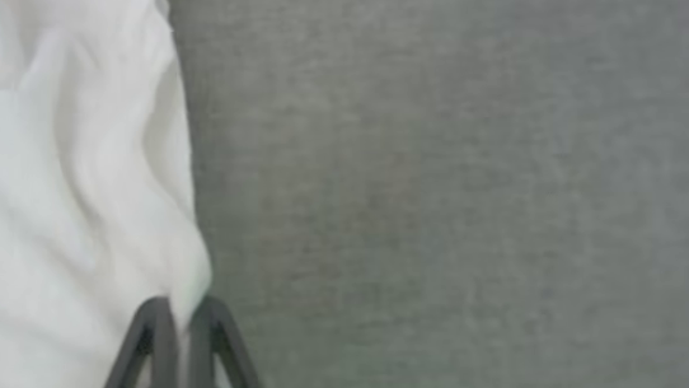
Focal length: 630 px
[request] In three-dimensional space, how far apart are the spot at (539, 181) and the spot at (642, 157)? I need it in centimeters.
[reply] 2.4 cm
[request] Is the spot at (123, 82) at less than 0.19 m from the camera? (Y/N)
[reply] Y
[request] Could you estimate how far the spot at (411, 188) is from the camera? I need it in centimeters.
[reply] 14.1 cm
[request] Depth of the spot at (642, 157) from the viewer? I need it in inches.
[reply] 6.1 in
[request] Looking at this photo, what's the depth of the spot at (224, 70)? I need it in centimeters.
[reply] 14.0 cm
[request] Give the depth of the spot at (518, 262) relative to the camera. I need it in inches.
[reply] 5.6 in
